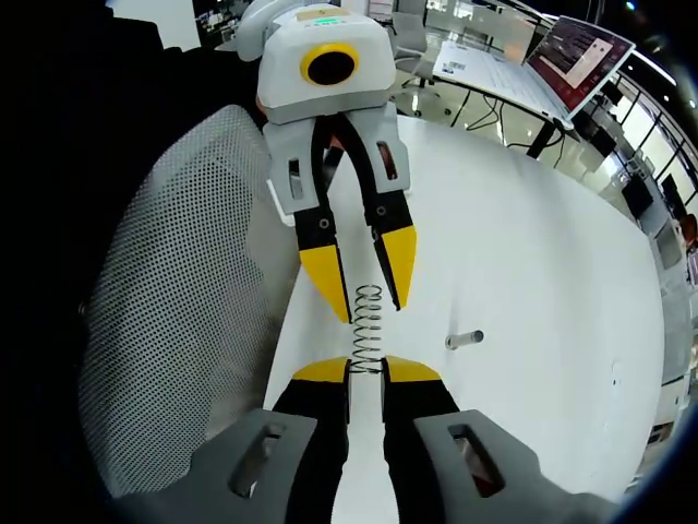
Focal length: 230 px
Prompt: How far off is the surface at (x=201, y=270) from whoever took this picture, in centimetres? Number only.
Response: 16.2

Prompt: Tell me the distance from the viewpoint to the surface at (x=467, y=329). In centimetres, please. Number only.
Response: 23.1

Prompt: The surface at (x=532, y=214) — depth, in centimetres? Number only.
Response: 31.1

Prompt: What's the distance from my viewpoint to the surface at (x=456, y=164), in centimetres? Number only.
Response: 34.8

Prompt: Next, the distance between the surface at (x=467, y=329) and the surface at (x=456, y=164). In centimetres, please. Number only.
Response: 27.2

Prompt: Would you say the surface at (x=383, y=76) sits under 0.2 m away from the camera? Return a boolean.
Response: true

